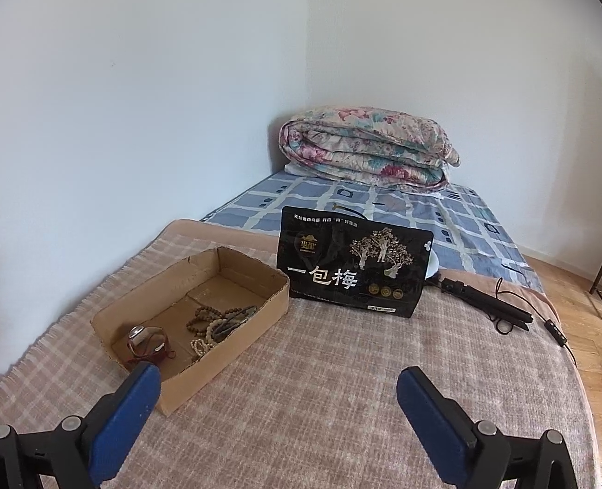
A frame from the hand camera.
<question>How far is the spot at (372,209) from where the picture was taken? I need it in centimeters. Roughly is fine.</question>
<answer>92</answer>
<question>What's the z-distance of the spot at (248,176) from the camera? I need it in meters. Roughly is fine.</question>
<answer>1.05</answer>
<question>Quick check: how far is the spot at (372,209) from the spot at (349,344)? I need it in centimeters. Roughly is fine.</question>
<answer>61</answer>
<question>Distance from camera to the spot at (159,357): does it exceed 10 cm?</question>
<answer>yes</answer>
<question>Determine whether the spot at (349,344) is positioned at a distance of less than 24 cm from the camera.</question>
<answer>no</answer>
